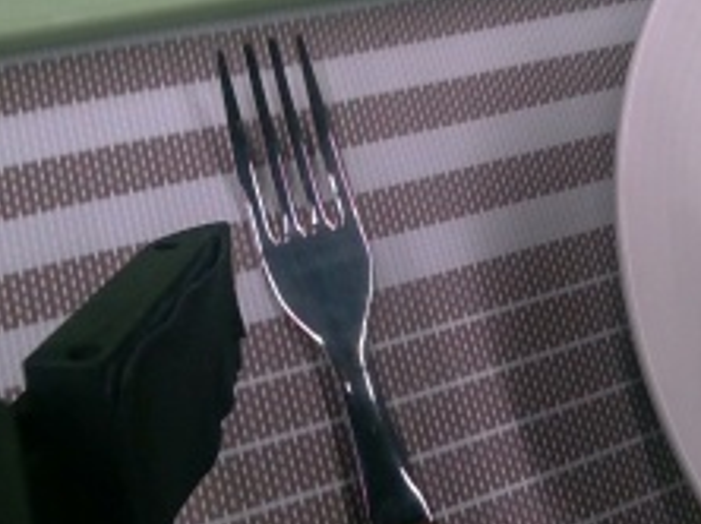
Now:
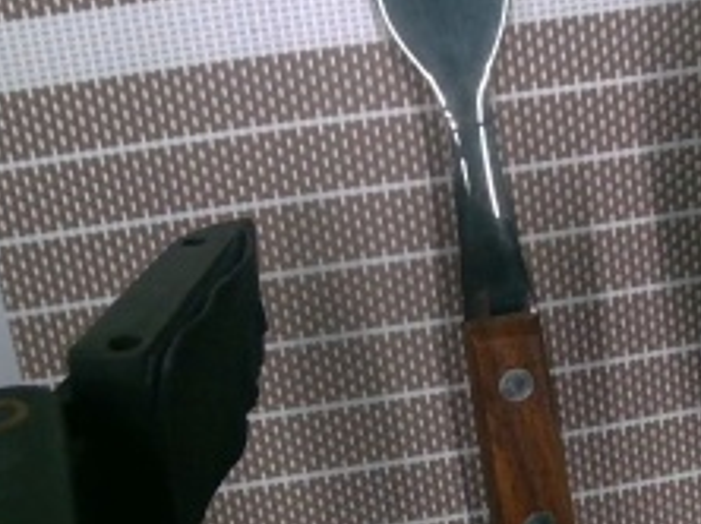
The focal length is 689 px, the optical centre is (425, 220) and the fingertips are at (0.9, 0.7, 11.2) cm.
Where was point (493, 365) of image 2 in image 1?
out of view
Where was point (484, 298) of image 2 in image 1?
[388, 509]
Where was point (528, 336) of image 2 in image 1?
out of view
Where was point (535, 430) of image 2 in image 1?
out of view
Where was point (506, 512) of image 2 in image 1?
out of view
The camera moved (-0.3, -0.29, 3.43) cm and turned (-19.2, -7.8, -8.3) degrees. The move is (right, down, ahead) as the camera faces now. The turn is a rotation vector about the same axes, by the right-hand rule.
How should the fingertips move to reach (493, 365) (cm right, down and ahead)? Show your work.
Same point in image 1: out of view, so can't triangulate
Estimated depth: about 11.8 cm
Right of the camera = (x - centre x) * depth / focal length = (493 - 425) * 11.8 / 689 = 1.2 cm
Down from the camera = (y - centre y) * depth / focal length = (365 - 220) * 11.8 / 689 = 2.5 cm
Offset = (right, down, depth) - fingertips = (1.2, 2.5, 11.8) - (0.9, 0.7, 11.2) = (0.3, 1.8, 0.6) cm
Would the fingertips close on that exact spot? no
